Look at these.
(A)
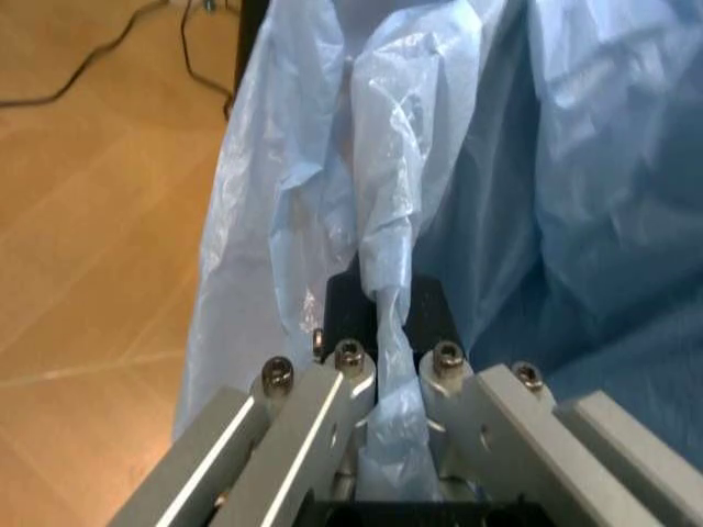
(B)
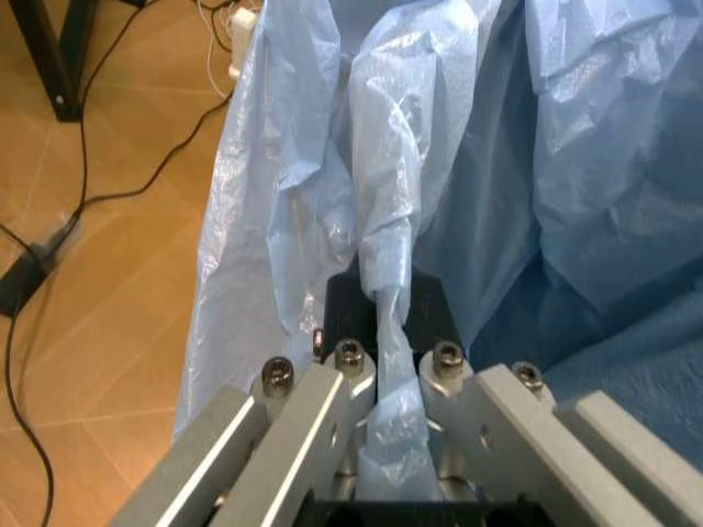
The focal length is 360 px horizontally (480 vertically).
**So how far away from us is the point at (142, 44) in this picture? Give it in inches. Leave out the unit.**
46.5

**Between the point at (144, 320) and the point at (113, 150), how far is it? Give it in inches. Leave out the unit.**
16.5

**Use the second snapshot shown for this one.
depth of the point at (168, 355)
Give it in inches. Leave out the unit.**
30.8

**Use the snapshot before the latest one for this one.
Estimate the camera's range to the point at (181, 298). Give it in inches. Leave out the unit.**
24.8

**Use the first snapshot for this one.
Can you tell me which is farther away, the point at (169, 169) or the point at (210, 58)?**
point at (210, 58)

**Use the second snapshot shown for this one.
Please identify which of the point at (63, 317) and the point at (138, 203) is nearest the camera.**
point at (63, 317)

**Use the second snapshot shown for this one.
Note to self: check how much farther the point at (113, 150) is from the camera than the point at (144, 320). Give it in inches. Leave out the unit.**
6.9

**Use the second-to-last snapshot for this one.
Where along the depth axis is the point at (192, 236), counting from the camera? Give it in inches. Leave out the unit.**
26.9

